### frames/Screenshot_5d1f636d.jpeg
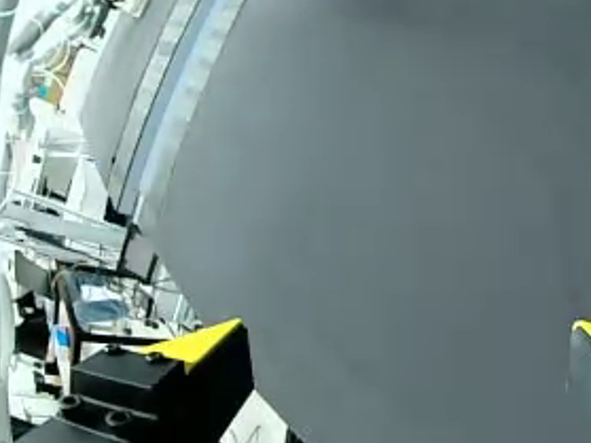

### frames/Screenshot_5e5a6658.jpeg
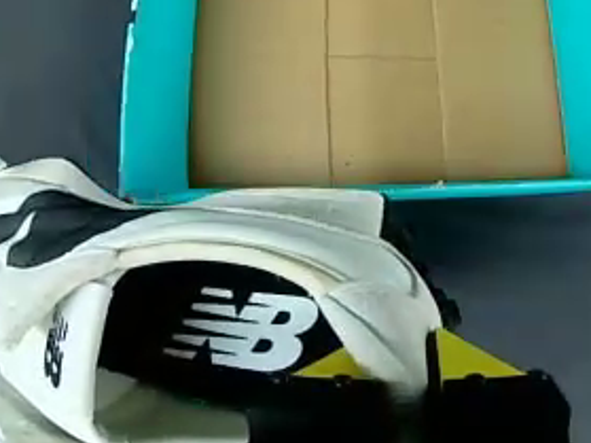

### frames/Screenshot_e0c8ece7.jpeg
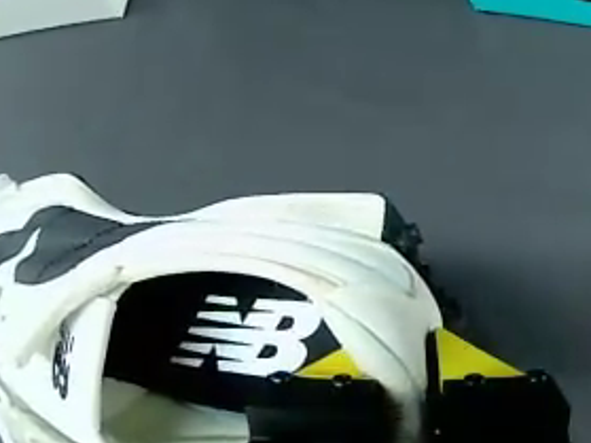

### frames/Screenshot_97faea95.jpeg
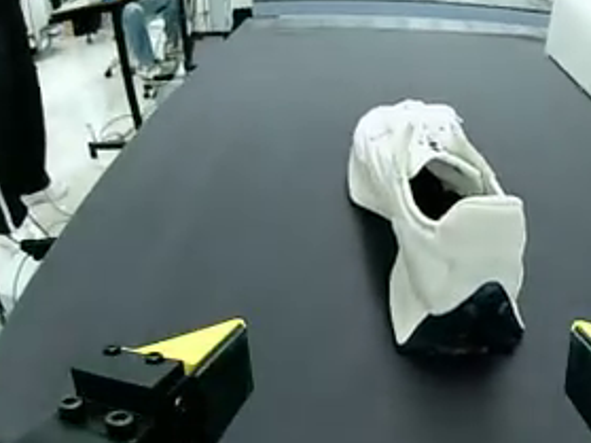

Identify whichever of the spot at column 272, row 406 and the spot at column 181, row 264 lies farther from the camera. the spot at column 181, row 264
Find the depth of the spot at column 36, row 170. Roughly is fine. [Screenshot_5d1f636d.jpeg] about 405 cm
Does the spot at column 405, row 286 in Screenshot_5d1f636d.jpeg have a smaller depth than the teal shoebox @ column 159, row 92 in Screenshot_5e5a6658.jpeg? no
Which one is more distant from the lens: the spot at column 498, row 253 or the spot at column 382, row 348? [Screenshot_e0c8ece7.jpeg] the spot at column 498, row 253
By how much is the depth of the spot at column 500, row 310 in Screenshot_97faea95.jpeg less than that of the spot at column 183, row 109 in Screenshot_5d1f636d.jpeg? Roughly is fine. 87 cm
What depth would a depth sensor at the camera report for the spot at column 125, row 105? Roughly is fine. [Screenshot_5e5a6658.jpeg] about 27 cm
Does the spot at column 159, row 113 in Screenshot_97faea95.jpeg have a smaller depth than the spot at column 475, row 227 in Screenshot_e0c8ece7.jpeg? no
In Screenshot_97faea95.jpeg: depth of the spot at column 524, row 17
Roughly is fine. about 111 cm
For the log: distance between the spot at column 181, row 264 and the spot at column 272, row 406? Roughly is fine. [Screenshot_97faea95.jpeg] about 16 cm
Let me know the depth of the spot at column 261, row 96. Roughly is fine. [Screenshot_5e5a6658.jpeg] about 42 cm
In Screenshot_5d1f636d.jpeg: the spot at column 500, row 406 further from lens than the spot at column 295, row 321 no
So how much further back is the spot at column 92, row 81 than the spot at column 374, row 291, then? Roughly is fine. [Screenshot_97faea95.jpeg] about 274 cm
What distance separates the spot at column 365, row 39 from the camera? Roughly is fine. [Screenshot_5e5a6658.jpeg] about 41 cm
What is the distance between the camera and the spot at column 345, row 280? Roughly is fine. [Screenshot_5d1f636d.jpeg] about 57 cm
